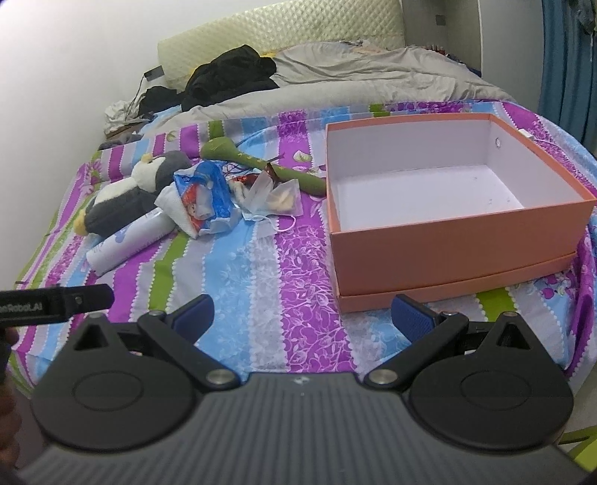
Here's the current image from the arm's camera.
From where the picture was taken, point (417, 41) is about 160.5 centimeters away.
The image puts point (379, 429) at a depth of 4.4 centimeters.
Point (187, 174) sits 48.9 centimeters from the camera.
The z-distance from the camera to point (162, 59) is 163.1 centimeters.
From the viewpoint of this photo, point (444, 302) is 28.6 centimeters away.
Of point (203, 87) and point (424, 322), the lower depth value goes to point (424, 322).
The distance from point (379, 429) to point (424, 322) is 6.8 centimeters.
